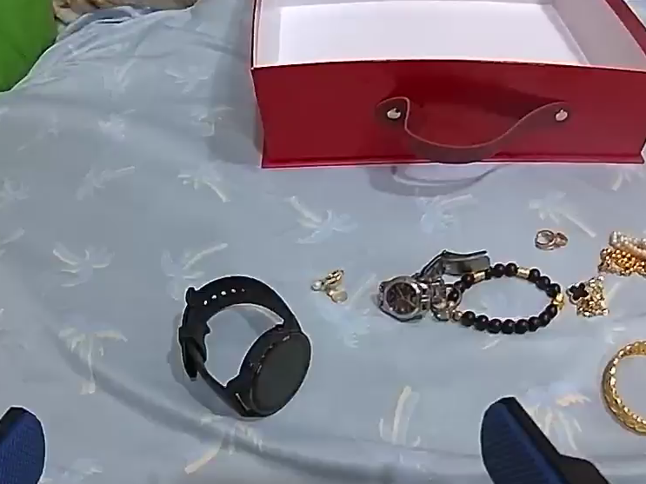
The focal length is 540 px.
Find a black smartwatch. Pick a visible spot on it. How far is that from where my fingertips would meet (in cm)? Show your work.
Where the fingertips would meet: at (256, 388), depth ≈ 13.1 cm
Black smartwatch: at (275, 366), depth ≈ 25.0 cm
Forward = object depth - fingertip depth = 25.0 - 13.1 = 11.9 cm
Right of the fingertips ≈ 0.9 cm
Down from the fingertips ≈ 2.1 cm
Straight-line distance = √(forward² + right² + down²) = √(11.9² + 0.9² + 2.1²) = 12.1 cm
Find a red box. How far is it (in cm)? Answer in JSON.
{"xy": [396, 44], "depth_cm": 48.3}
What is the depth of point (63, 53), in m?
0.602
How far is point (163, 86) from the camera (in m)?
0.514
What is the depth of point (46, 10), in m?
0.636
